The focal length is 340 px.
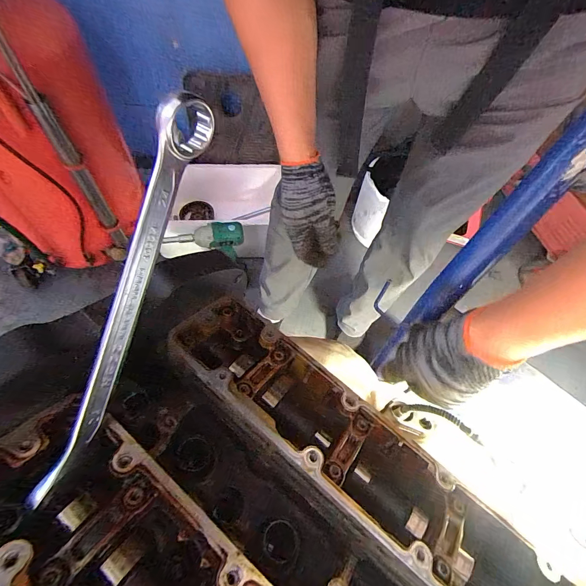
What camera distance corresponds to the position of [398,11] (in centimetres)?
34.6

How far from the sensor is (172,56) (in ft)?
3.096

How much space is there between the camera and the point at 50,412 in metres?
0.220

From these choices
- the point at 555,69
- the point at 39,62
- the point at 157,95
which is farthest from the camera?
the point at 157,95

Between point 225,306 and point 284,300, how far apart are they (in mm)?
587

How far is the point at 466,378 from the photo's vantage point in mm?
289

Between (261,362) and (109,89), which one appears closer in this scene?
(261,362)

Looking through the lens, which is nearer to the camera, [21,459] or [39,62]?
[21,459]

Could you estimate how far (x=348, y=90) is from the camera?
1.423ft

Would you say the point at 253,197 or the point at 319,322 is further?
the point at 253,197

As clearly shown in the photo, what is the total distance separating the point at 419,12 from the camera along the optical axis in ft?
1.131

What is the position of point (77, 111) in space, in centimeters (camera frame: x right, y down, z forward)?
(-45.0, -38.0, 70.6)

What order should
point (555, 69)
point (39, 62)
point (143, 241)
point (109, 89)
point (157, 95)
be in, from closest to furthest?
point (143, 241), point (555, 69), point (39, 62), point (109, 89), point (157, 95)

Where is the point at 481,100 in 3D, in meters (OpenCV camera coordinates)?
(0.219, -0.224, 0.393)

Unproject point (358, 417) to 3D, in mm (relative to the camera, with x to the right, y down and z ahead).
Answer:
(56, 106, 289)

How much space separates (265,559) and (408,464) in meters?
0.137

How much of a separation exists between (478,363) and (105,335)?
276 mm

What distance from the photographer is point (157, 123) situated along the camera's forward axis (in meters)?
0.938

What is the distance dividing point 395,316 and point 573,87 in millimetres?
629

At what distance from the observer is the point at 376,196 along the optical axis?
3.418 ft

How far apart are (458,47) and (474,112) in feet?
0.242

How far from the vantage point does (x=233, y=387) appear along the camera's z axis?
0.884ft

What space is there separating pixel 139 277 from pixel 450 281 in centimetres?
27.5
